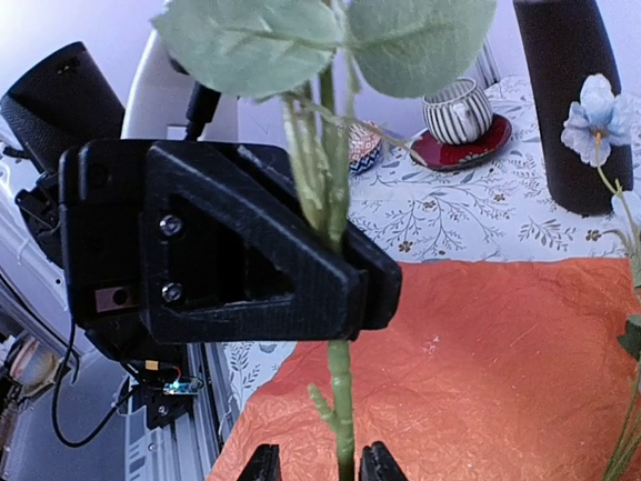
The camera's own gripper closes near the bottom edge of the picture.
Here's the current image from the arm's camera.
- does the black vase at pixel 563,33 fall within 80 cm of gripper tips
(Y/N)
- Y
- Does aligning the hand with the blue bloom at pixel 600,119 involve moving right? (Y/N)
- Y
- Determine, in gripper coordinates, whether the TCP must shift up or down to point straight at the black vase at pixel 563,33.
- Shift up.
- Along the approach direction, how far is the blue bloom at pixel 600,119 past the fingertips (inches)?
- 6.8 in ahead.
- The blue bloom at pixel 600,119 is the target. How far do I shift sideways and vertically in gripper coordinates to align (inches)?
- You'd move 8.3 in to the right and 3.8 in up.
